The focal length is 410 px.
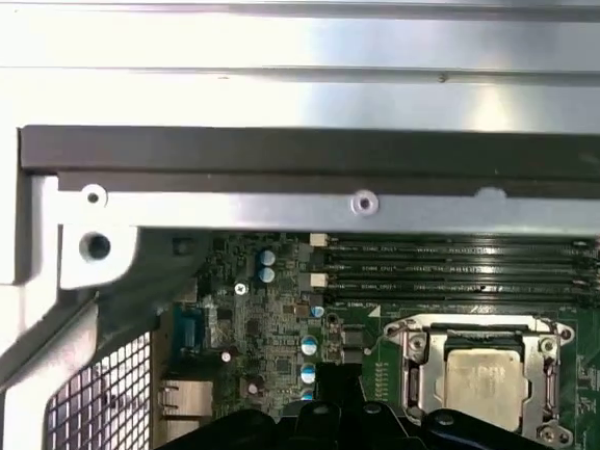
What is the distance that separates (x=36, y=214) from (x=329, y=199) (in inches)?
2.47

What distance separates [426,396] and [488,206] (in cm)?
17.2

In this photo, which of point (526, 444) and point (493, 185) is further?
point (526, 444)

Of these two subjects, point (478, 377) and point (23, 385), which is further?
point (478, 377)

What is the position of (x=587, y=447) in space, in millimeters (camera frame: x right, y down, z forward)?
(155, 120, 218)

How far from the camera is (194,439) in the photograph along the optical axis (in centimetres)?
9.7

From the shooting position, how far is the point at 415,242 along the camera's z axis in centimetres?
21.9

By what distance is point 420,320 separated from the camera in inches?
8.65

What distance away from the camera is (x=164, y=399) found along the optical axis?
0.644 feet

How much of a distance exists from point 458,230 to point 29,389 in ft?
0.369

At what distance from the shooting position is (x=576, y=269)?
214mm

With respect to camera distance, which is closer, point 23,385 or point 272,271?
point 23,385

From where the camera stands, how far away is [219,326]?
0.225m

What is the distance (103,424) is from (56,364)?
2.23 inches

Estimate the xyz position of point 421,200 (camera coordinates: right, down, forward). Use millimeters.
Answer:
(22, -5, 74)

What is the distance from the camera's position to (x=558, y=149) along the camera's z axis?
7.2cm

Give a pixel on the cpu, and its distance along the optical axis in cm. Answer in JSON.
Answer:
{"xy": [484, 379], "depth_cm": 21.2}

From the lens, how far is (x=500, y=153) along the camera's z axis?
0.073 metres
